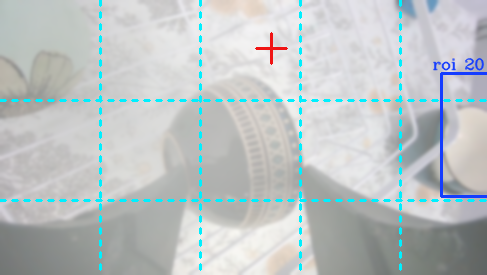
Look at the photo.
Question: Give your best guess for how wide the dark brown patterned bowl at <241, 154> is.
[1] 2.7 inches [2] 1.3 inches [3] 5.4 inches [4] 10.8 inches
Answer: 1

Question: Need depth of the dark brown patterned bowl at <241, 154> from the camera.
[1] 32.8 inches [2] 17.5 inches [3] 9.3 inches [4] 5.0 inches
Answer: 4

